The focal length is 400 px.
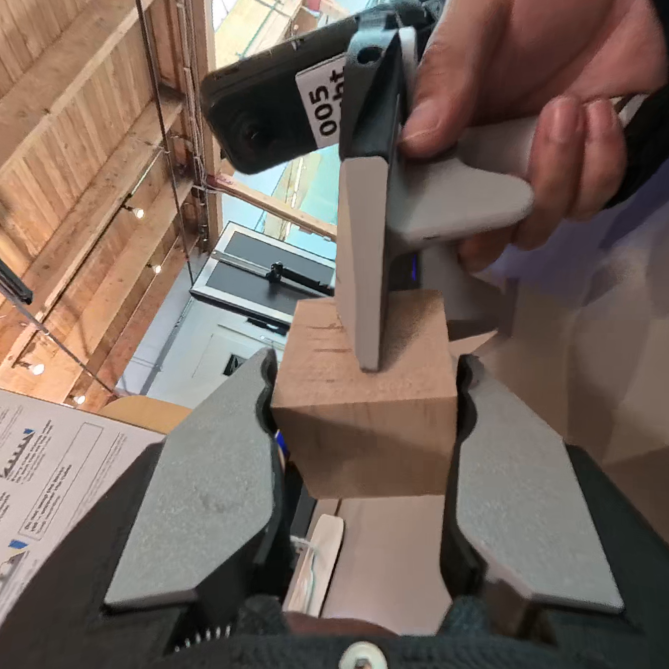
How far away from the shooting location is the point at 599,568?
0.057 meters

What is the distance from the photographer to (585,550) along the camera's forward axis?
0.060 m

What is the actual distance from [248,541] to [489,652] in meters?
0.041

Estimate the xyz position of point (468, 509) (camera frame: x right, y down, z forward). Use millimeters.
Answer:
(26, 33, 70)

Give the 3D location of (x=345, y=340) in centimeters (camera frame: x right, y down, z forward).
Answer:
(0.4, 0.3, 12.2)

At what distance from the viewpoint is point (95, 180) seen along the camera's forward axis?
470.8 centimetres

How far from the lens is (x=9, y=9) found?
323.7 cm

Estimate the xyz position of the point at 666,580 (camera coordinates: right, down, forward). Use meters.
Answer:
(0.053, 0.039, 0.054)

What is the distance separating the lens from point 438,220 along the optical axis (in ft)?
0.405

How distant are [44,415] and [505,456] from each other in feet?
1.864

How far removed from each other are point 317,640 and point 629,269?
0.201 metres

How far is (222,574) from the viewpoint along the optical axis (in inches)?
2.42

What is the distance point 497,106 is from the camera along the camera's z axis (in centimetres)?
17.5

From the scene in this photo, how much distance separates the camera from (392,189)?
13.2cm

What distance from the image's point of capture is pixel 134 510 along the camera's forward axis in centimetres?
7.4

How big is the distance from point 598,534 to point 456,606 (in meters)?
0.030
